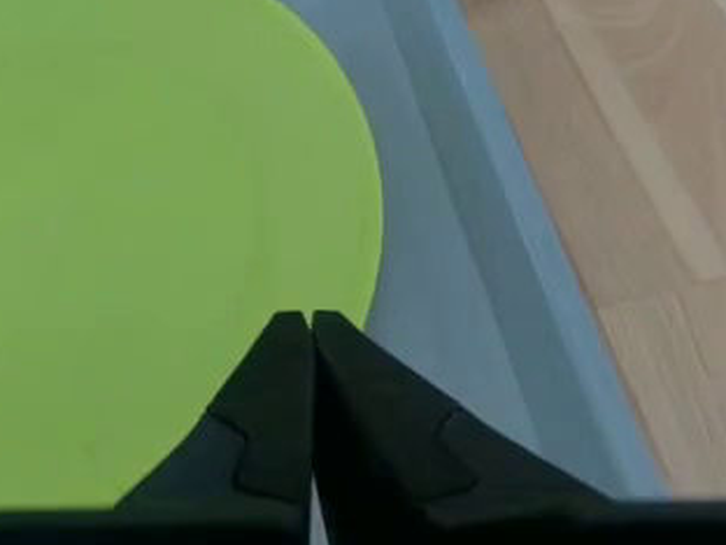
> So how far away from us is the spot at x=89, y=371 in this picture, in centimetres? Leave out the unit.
23.0
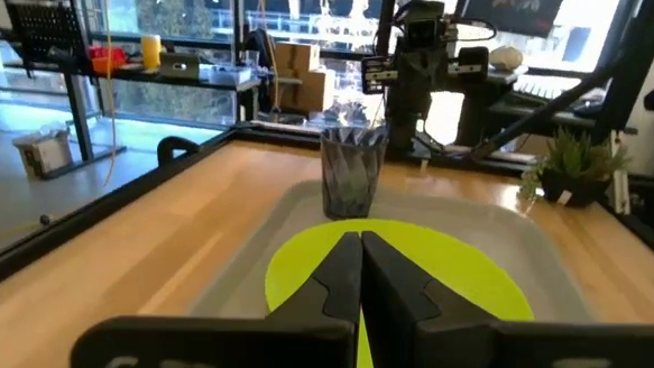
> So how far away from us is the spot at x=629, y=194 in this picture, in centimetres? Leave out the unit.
66.1
